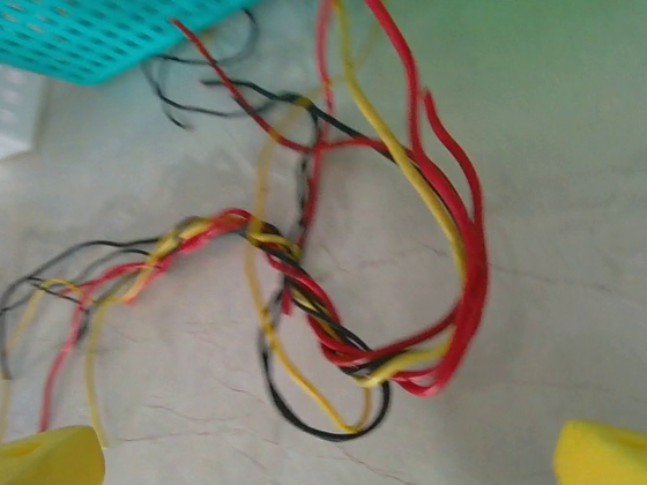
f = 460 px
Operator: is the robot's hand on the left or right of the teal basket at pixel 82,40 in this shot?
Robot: Right.
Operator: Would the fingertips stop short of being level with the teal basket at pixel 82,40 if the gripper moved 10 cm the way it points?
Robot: Yep.
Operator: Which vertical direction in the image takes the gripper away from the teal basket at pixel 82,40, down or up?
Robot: Down.
